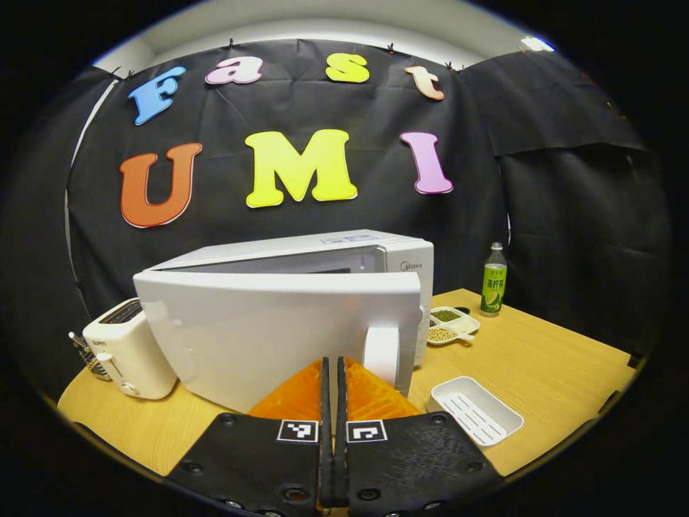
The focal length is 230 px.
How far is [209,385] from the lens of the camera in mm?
220

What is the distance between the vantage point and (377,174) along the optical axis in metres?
0.757

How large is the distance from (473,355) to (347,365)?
37.9cm

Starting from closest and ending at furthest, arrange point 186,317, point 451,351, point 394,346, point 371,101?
point 394,346 < point 186,317 < point 451,351 < point 371,101

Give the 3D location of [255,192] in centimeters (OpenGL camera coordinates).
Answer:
(-27.6, 23.5, -65.5)

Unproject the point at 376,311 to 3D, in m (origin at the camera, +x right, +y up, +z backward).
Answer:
(0.021, -0.039, -0.145)

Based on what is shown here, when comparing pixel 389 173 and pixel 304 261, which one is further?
pixel 389 173

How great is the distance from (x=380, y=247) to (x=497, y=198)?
0.902 metres

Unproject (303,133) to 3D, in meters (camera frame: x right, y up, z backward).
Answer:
(-0.139, 0.489, -0.677)

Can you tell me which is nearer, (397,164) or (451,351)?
(451,351)

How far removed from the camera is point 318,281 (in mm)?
155

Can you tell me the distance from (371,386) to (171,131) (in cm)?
94.9

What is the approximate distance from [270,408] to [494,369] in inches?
16.33

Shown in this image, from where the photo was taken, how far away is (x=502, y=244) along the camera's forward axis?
0.874m

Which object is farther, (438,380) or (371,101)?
(371,101)

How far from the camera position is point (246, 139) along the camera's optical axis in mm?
620

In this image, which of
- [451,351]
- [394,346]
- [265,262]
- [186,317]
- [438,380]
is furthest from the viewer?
[451,351]

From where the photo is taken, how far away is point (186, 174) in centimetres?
56.5

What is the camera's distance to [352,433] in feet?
0.194

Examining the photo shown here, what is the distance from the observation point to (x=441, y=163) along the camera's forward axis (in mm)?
789

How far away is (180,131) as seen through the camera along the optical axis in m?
0.526

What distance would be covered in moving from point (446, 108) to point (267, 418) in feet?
4.013

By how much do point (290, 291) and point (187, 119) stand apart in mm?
873
